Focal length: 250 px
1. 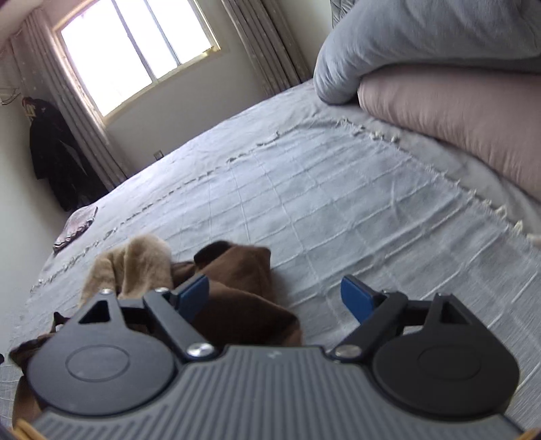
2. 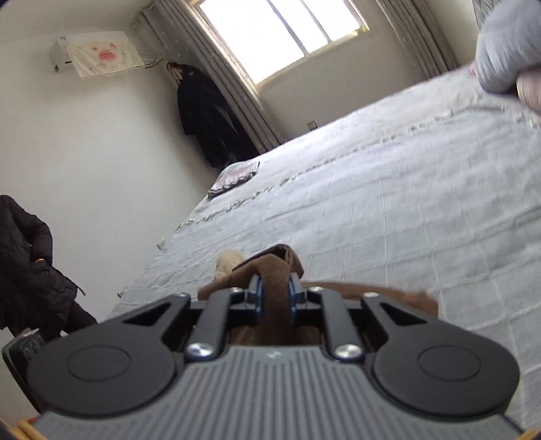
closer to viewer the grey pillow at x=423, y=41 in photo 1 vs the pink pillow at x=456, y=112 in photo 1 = the grey pillow
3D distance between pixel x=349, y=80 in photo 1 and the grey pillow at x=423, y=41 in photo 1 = 302 mm
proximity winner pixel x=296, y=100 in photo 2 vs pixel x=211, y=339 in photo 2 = pixel x=211, y=339 in photo 2
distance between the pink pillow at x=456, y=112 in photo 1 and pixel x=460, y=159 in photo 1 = 77 mm
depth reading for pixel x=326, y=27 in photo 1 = 1324 mm
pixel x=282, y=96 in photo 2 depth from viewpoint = 2203 mm
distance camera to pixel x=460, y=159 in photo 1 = 308 mm
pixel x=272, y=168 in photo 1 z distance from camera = 554 mm
